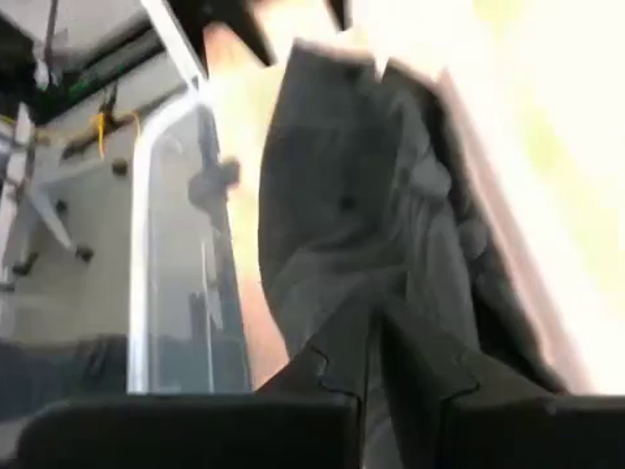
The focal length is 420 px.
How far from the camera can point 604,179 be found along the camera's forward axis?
276 millimetres

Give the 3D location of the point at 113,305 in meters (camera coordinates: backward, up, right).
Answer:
(-1.519, -0.253, -0.705)

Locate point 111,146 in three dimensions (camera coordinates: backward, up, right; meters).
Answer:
(-1.897, 0.390, -0.891)

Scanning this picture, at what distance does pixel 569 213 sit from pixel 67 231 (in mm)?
1942

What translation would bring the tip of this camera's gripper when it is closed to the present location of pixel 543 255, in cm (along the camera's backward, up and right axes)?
(-16.7, 0.5, 14.0)

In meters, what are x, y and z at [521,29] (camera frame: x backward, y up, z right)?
(-0.343, 0.171, 0.175)

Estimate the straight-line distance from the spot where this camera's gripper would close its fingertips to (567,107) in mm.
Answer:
285

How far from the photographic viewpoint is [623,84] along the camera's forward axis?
0.29 m

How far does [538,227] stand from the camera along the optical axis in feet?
0.93

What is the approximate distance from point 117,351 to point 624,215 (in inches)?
38.43

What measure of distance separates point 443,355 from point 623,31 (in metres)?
0.36

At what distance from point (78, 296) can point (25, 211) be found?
1.962 feet

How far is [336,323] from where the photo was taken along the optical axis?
3.32 inches

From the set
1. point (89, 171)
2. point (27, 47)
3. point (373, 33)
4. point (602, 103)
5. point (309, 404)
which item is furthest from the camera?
point (89, 171)

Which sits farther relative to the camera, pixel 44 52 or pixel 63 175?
pixel 63 175

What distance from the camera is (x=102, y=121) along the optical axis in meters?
1.97

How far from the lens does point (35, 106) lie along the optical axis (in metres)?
0.57

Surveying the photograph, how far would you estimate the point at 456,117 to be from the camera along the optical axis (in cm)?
33.9

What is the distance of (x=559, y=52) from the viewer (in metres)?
0.32

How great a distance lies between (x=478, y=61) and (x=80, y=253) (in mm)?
1712

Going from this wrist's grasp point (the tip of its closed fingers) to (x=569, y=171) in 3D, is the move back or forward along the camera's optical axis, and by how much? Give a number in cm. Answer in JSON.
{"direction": "forward", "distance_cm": 17.9}

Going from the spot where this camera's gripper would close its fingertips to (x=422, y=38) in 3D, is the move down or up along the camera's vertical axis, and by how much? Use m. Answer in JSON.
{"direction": "up", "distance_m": 0.199}

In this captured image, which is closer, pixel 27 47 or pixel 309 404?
pixel 309 404

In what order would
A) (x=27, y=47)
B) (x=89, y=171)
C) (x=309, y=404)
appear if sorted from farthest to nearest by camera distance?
(x=89, y=171)
(x=27, y=47)
(x=309, y=404)

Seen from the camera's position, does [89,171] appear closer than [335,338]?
No

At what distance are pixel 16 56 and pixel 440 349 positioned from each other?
64.9 cm

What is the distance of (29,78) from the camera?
1.804ft
